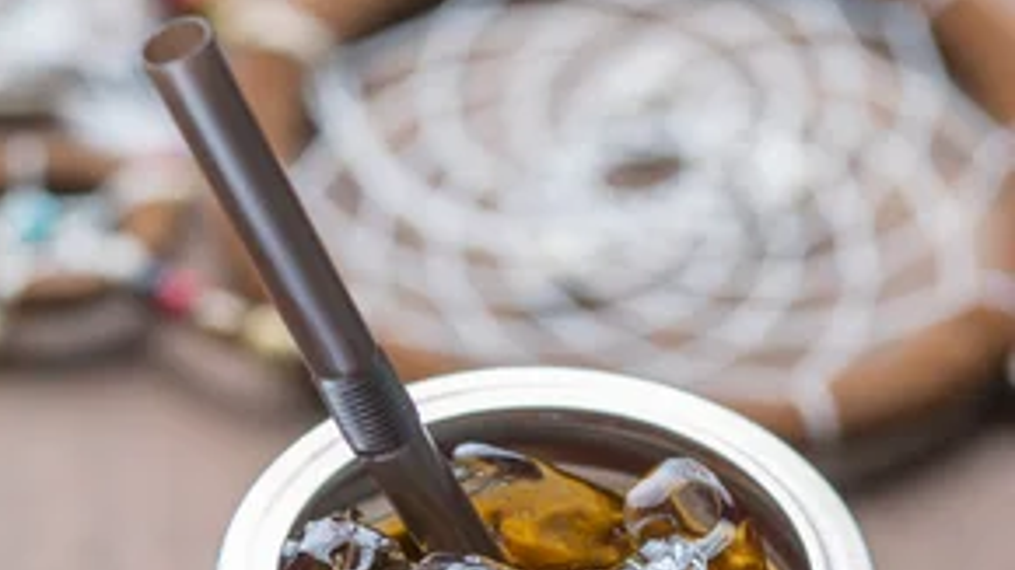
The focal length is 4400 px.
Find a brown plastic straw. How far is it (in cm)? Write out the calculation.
Position in the image: (313, 288)
Edges: (166, 29), (460, 547)
Span in pixels = √((460 − 166)² + (547 − 29)²) = 596 px
True span ≈ 6.4 cm
Depth = focal length × true span / span in pixels = 4400 × 6.4 / 596 = 47.2 cm
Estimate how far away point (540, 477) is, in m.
0.50
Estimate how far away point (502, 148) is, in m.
0.73
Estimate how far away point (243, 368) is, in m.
0.69
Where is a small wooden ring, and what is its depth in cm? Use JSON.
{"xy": [64, 180], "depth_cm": 71.6}
